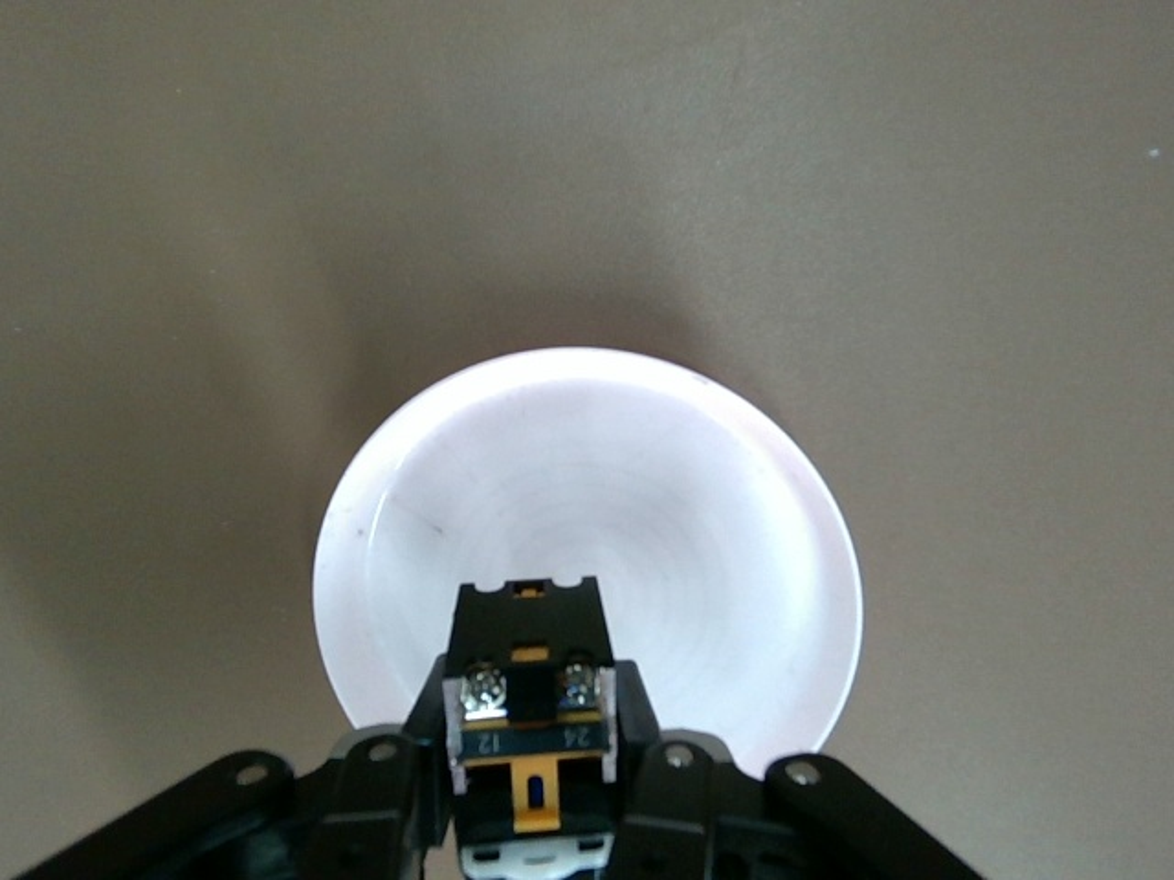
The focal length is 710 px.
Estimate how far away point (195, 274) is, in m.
0.240
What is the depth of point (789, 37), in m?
0.212
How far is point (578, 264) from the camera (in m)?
0.231
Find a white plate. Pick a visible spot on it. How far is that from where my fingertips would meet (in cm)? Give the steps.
Where the fingertips would meet: pixel (544, 701), depth ≈ 16.4 cm
White plate: pixel (564, 466), depth ≈ 23.8 cm
Forward = object depth - fingertip depth = 23.8 - 16.4 = 7.4 cm
Right of the fingertips ≈ 0.2 cm
Down from the fingertips ≈ -5.2 cm
Distance = √(forward² + right² + down²) = √(7.4² + 0.2² + (-5.2)²) = 9.0 cm
